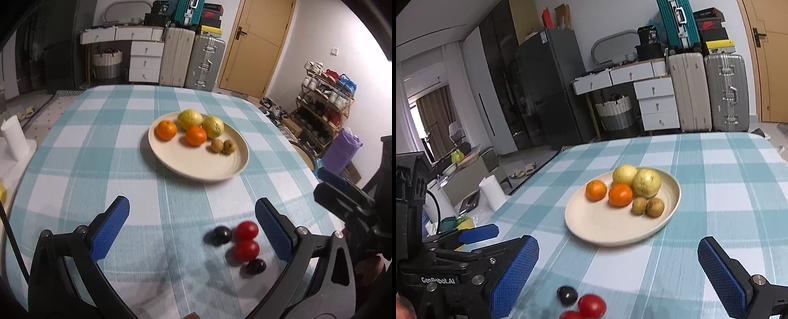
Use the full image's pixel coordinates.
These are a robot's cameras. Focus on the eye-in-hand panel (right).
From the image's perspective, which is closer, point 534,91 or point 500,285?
point 500,285

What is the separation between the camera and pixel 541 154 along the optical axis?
107.71 inches

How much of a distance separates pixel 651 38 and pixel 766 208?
5.904ft

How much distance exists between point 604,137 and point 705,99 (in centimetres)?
121.4

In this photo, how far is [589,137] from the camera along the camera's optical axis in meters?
2.369

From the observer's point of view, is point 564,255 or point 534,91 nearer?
point 564,255

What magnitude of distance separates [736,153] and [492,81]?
3.413 metres

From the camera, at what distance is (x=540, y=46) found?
1965mm

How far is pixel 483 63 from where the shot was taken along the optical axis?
8.776 ft

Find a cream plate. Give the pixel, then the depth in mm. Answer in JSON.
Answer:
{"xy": [610, 229], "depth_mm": 304}

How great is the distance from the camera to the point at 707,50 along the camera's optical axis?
1333mm

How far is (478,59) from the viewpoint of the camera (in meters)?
2.673

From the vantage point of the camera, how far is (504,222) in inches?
17.20

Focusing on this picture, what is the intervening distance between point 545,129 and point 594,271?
2453 mm

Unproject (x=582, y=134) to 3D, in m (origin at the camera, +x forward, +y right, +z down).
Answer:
(2.296, -0.113, -0.293)

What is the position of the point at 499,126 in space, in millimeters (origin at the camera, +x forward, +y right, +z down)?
(3163, -1663, -639)

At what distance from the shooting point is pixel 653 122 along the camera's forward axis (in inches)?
72.09

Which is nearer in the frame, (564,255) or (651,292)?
(651,292)
